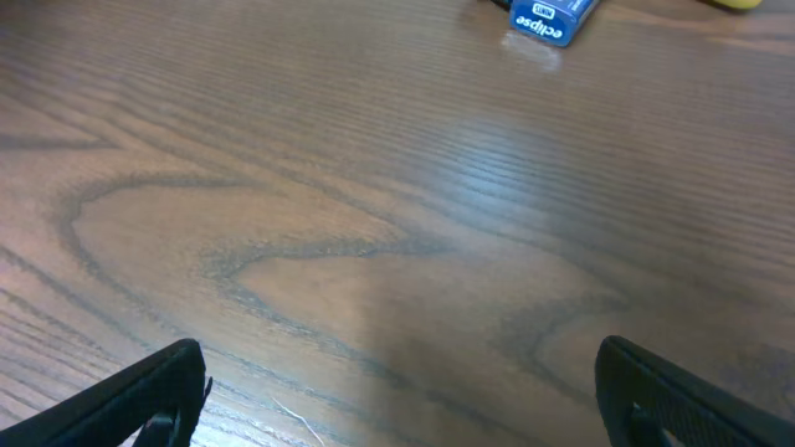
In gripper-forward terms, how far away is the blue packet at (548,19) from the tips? Approx. 18.9 cm
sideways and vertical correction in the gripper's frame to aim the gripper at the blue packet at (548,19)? Right by 8.9 cm, up by 8.2 cm
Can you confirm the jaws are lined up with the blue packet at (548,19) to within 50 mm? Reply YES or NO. NO
